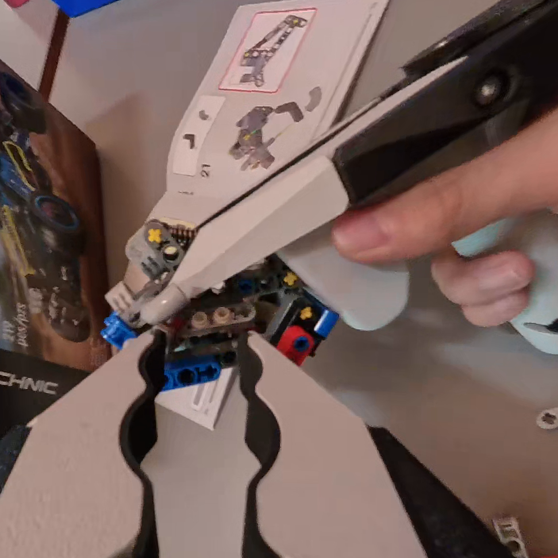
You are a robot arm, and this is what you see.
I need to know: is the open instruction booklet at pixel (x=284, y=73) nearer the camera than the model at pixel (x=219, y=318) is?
Nope
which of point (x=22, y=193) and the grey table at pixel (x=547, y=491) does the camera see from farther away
Point (x=22, y=193) is further.
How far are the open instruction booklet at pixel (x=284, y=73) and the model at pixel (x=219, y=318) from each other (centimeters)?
approx 21.2 cm
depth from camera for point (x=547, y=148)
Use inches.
That's 5.4 in.
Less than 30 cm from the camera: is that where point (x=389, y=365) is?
Yep
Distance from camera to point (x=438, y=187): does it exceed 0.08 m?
Yep
